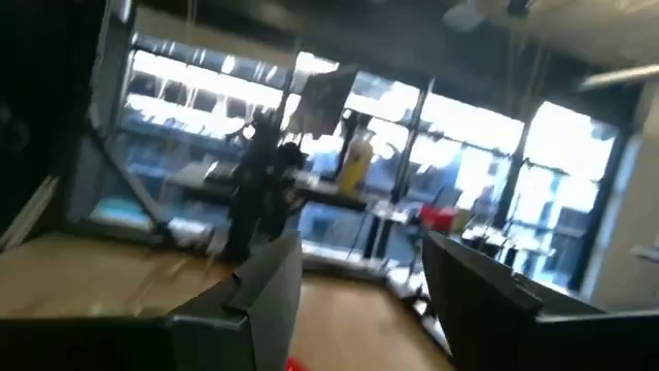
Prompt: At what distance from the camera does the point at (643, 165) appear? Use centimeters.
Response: 367.6 cm

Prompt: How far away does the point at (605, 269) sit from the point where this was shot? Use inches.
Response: 149.0 in

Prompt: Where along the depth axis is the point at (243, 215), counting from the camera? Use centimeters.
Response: 72.7 cm

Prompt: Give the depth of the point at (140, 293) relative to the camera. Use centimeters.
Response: 51.6 cm

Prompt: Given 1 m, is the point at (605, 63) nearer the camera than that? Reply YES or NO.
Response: NO

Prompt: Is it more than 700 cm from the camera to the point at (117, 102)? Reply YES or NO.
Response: NO

